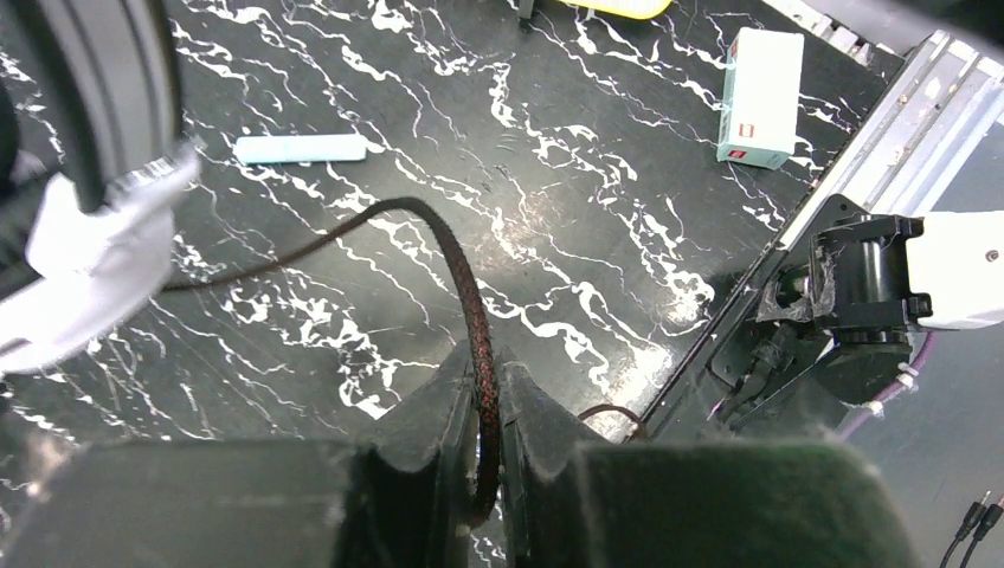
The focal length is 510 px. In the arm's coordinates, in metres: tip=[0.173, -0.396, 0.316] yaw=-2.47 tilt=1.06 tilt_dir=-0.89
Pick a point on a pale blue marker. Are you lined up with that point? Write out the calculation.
Pale blue marker: at (319, 147)
Going straight down, the gripper lands at: (492, 370)
Gap right in the picture ≈ -0.159 m
Gap up in the picture ≈ 0.200 m
Picture right, in the arm's axes = (cos(yaw), sin(yaw)) = (cos(-2.47), sin(-2.47)) = (-0.783, -0.622)
Picture up, in the arm's axes = (-sin(yaw), cos(yaw)) = (0.622, -0.783)
Move = gap right × picture right + gap up × picture up = -0.159 × (-0.783, -0.622) + 0.200 × (0.622, -0.783) = (0.249, -0.058) m
New position = tip + move = (0.173, -0.396) + (0.249, -0.058) = (0.422, -0.454) m
Distance to move = √(0.249² + (-0.058)²) = 0.256 m
Lined up (within 0.02 m)? 0.256 ≥ 0.02, so no
